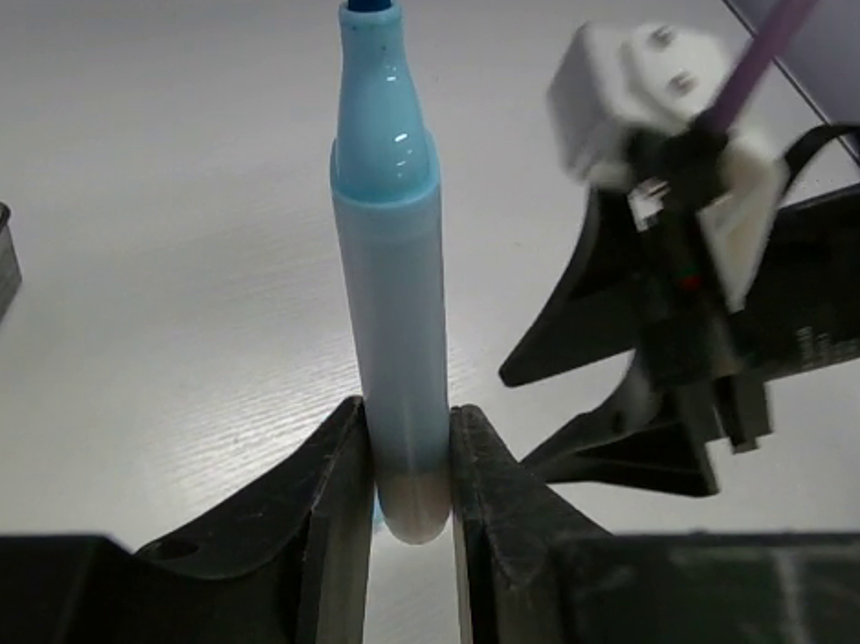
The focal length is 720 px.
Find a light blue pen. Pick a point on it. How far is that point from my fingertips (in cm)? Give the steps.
Where the fingertips would meet: at (413, 415), depth ≈ 14.9 cm
Light blue pen: at (385, 171), depth ≈ 8.7 cm
Ahead = object depth − fingertip depth = 8.7 − 14.9 = -6.2 cm
Right of the fingertips ≈ -0.1 cm
Down from the fingertips ≈ -3.6 cm
Straight-line distance = √(ahead² + right² + down²) = √((-6.2)² + (-0.1)² + (-3.6)²) = 7.2 cm
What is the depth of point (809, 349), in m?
0.23
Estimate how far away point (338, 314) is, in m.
0.45
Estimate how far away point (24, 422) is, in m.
0.36
